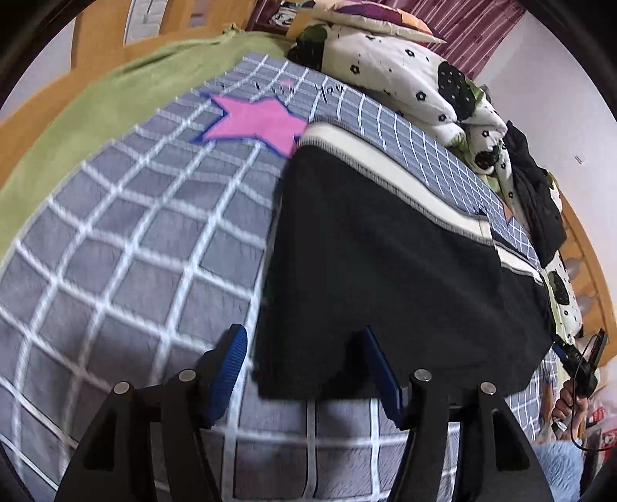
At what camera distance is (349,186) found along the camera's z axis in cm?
19.2

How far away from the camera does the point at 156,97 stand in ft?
0.627

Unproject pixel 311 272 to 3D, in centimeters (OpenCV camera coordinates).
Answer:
(0.4, 0.2, 14.0)

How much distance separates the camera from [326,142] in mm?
201

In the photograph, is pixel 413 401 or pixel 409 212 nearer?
pixel 413 401

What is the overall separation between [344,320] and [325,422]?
2.37 inches

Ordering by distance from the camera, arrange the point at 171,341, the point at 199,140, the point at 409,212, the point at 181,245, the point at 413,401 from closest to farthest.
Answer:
1. the point at 413,401
2. the point at 171,341
3. the point at 181,245
4. the point at 199,140
5. the point at 409,212

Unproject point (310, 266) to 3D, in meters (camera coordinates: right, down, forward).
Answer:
(0.004, -0.001, 0.141)

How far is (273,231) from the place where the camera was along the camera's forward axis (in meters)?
0.165

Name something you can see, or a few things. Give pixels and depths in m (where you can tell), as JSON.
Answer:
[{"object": "black-and-white quilt", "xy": [405, 73]}, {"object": "grey checked bedspread", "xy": [135, 247], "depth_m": 0.113}, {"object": "pink star", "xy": [255, 120], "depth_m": 0.231}]

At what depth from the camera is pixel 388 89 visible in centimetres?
42.1

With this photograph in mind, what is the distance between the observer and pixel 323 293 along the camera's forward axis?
0.446 feet

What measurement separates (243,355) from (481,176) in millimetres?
898

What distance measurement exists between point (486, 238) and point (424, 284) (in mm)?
167

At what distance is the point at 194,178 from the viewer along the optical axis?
15.7 centimetres

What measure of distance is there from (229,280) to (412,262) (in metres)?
0.140

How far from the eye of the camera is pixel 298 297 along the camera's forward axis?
0.130 m

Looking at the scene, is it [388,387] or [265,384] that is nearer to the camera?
[388,387]
